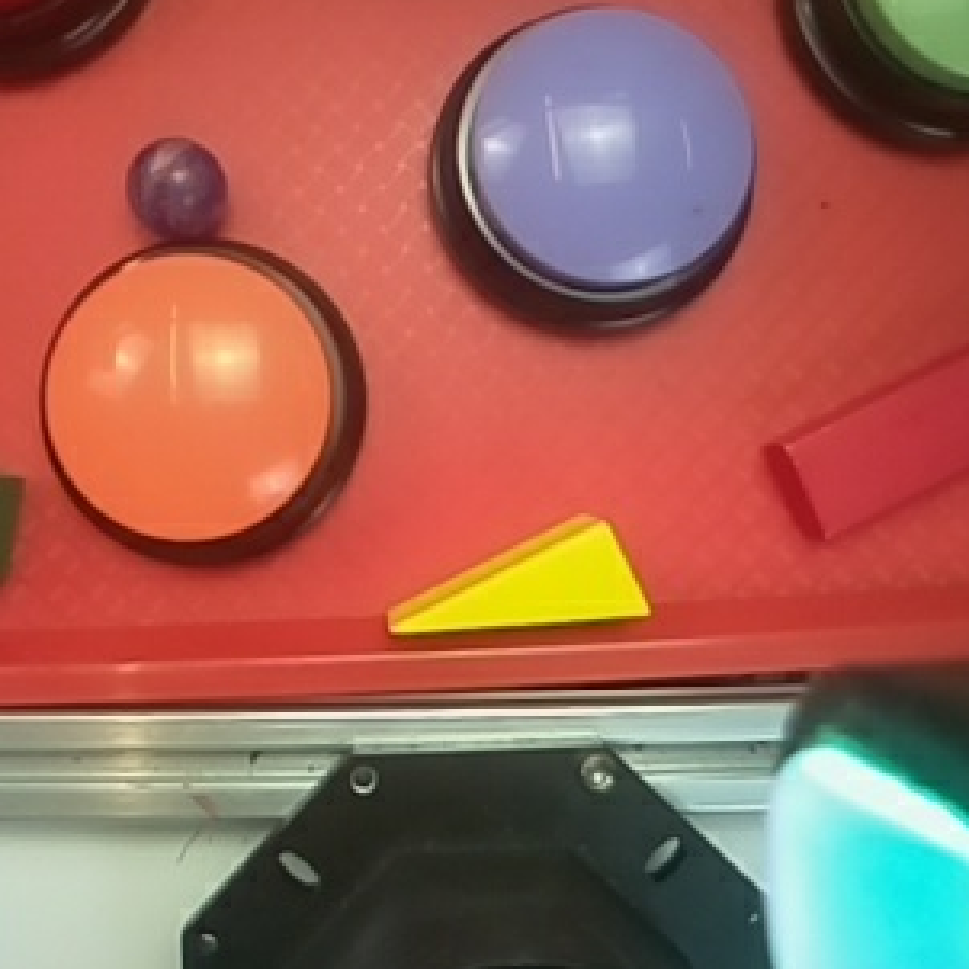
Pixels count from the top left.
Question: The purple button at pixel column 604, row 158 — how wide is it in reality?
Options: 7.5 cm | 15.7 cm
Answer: 7.5 cm

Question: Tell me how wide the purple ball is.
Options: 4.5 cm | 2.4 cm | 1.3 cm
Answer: 2.4 cm

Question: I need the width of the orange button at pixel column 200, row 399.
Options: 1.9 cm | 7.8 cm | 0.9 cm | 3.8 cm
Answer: 7.8 cm

